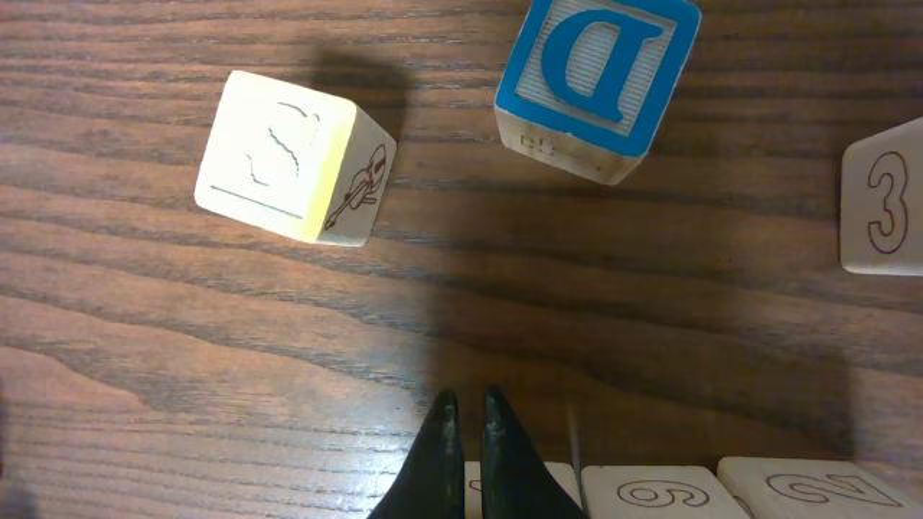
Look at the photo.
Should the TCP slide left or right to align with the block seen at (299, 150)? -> left
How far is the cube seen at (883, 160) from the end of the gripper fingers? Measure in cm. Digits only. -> 10.2
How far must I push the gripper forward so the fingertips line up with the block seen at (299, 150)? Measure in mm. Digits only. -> 23
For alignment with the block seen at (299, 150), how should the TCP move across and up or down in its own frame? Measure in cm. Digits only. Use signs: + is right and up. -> [-3.2, 5.1]
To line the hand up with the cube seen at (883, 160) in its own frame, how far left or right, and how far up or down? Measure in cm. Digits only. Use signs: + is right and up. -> [8.6, 5.0]
